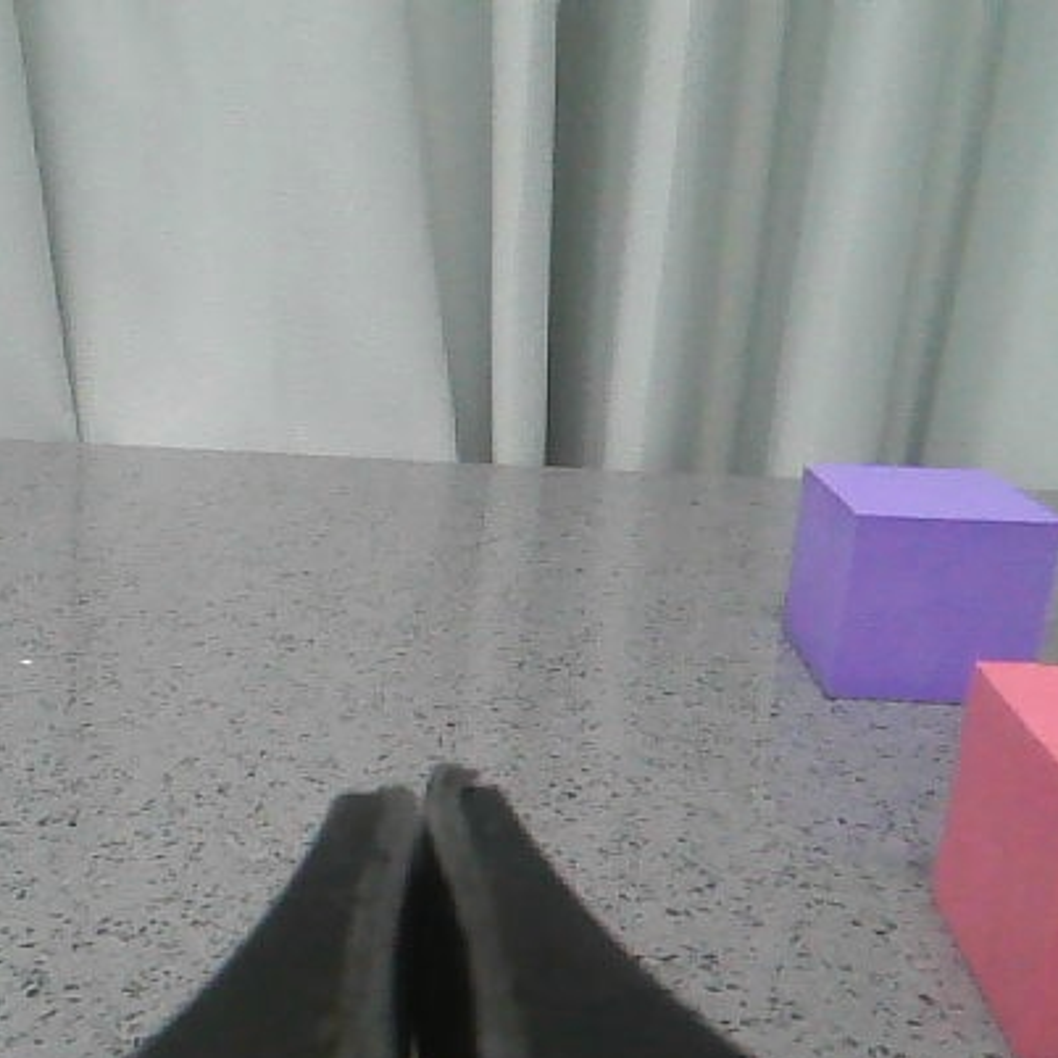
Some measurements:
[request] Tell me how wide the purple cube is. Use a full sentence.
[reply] The estimated width of the purple cube is 8.2 cm.
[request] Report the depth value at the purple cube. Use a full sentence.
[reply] Measured from the camera, the purple cube is 38.3 cm away.
